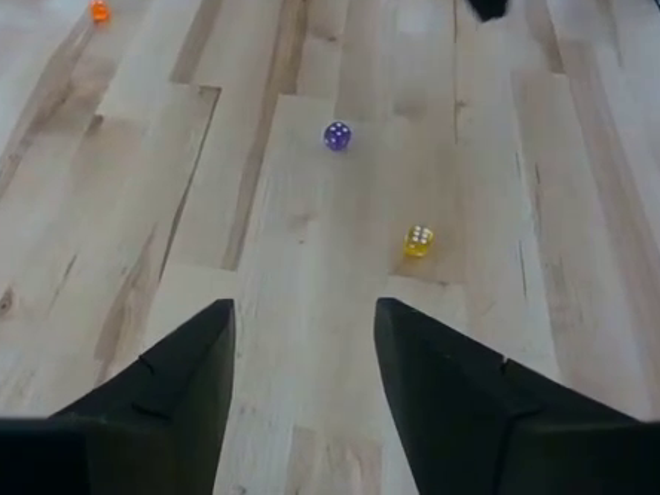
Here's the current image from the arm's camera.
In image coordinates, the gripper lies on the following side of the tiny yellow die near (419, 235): left.
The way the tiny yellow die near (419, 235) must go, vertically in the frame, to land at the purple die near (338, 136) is up.
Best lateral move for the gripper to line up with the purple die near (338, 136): right.
